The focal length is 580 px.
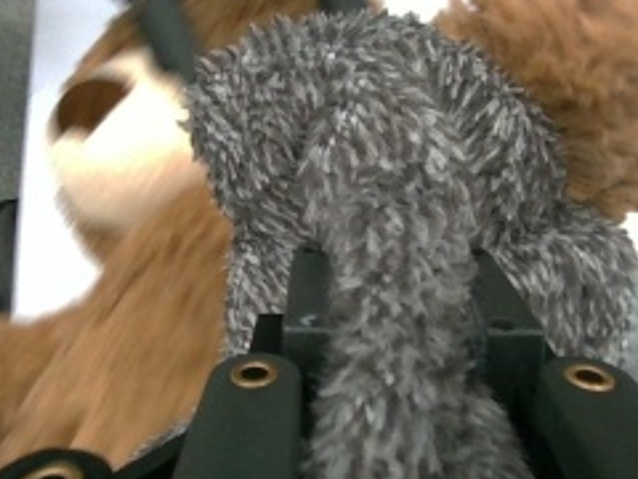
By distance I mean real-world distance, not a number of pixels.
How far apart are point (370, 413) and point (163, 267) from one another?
0.107 metres

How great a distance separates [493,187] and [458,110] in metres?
0.016

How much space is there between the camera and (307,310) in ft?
0.262

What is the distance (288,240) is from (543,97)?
58 millimetres

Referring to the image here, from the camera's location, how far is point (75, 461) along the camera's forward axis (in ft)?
0.203

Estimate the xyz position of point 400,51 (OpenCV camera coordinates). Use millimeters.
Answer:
(15, -36, 110)

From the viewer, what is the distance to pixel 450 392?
69mm

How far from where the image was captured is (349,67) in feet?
0.334

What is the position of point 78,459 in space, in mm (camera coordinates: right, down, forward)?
(-26, 24, 62)

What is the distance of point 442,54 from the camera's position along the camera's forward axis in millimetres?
110

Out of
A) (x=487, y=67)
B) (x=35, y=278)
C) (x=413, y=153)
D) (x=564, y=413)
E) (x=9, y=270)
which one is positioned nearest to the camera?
(x=564, y=413)

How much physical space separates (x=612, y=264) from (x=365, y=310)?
0.168ft

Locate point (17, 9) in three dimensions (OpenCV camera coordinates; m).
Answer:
(-0.694, -0.530, 1.334)

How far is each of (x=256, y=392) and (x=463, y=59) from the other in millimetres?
76

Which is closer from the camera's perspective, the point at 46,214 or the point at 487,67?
the point at 487,67

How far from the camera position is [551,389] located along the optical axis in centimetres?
6.9

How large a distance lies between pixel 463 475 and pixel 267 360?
0.027 metres

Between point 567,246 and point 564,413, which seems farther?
point 567,246

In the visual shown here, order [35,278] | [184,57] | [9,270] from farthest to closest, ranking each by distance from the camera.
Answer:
[9,270] → [35,278] → [184,57]

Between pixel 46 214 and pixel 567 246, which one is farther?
pixel 46 214

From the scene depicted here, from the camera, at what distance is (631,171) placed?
0.389 ft

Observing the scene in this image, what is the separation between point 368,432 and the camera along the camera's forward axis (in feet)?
0.208

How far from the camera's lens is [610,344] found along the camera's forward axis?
95mm
